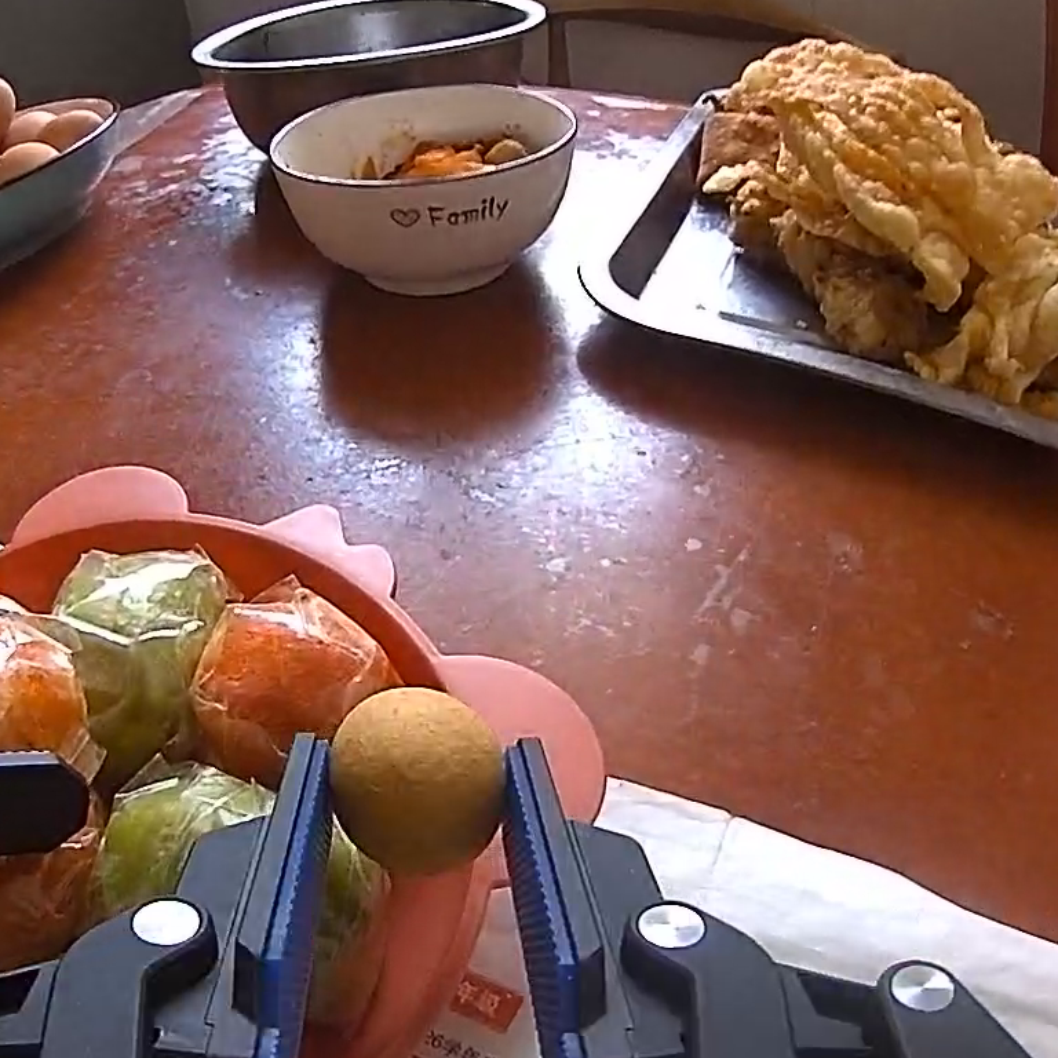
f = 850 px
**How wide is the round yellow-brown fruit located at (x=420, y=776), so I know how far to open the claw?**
Measured across, the round yellow-brown fruit located at (x=420, y=776) comes to 2.4 cm.

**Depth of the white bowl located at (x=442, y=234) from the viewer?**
The white bowl located at (x=442, y=234) appears at a camera distance of 26.5 cm.

